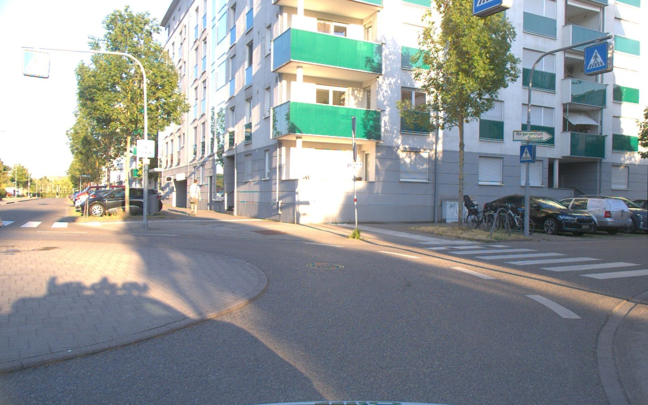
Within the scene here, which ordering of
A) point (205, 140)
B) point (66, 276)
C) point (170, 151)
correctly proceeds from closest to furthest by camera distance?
point (66, 276), point (205, 140), point (170, 151)

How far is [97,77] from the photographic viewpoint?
77.2ft

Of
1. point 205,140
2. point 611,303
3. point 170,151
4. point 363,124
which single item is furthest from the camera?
point 170,151

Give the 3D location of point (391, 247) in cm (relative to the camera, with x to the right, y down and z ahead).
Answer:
(183, 136, 1608)

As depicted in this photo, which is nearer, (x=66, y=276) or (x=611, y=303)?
(x=611, y=303)

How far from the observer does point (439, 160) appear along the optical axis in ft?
86.0

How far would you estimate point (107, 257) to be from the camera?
39.9 ft

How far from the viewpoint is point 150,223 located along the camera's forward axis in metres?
24.9

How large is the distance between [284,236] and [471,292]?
1061 centimetres

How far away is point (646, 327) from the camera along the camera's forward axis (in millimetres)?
6869

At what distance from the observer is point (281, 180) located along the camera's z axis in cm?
2399

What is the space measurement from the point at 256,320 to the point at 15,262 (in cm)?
676

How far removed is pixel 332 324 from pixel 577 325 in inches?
124

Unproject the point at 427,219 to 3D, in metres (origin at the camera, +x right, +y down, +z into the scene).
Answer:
(4.68, 0.92, 25.89)

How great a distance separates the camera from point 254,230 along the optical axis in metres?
21.3

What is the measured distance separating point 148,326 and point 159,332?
1.00ft

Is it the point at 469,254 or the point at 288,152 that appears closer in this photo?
the point at 469,254

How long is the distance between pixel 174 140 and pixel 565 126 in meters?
32.4

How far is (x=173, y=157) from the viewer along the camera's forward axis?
161ft

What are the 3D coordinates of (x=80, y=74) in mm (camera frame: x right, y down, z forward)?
(-10923, -5219, 23941)

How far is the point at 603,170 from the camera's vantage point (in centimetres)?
3226

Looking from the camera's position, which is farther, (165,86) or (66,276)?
(165,86)

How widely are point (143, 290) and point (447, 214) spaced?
19682 millimetres
